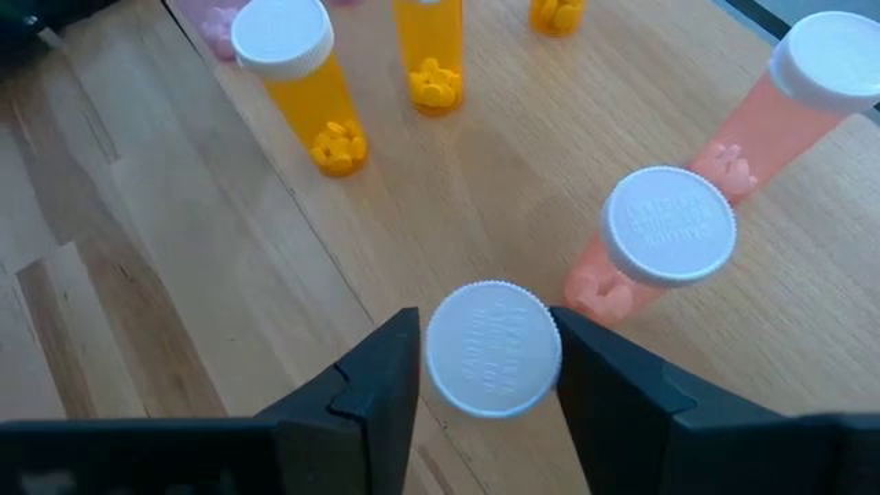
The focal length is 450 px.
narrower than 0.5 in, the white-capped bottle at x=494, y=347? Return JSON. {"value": false}
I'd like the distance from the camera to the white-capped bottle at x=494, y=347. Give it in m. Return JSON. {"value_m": 0.085}
